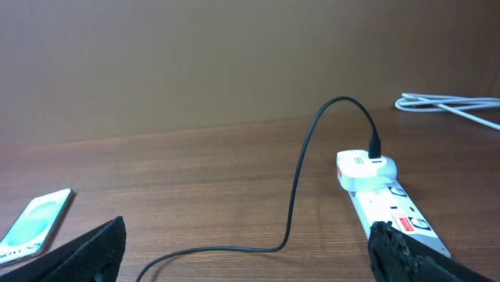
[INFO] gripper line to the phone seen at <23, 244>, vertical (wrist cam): 20.5 cm down
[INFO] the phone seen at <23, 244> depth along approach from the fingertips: 18.4 cm
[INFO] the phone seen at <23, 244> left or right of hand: left
